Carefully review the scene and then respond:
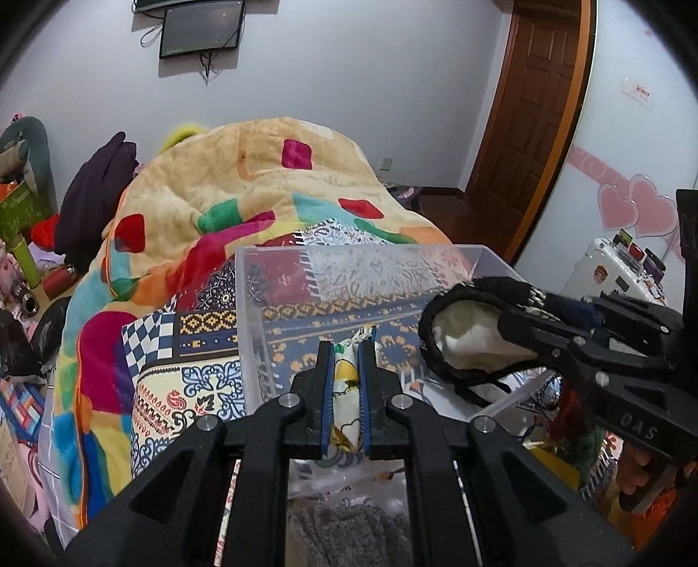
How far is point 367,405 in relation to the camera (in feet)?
0.27

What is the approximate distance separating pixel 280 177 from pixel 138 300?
0.41 meters

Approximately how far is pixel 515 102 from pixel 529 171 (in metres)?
0.57

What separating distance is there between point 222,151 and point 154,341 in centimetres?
54.5

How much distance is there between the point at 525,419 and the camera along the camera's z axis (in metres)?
0.18

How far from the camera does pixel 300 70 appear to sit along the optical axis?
1.09 meters

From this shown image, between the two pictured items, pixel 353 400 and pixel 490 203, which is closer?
pixel 353 400

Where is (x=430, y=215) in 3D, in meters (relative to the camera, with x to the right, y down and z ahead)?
(0.587, -0.485, 1.855)

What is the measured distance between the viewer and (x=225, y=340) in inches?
8.08

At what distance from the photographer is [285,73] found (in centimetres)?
107.4

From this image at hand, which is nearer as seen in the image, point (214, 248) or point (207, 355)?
point (207, 355)

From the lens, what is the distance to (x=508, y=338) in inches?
4.87

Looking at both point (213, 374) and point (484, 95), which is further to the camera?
point (484, 95)

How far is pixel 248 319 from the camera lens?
0.13 m

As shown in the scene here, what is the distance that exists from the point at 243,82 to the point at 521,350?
1531 millimetres

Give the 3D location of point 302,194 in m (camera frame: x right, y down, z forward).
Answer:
(-0.091, -0.167, 0.492)

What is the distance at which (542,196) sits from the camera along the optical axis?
0.99 meters

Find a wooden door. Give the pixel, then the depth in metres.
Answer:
[532,100], 1.258 metres
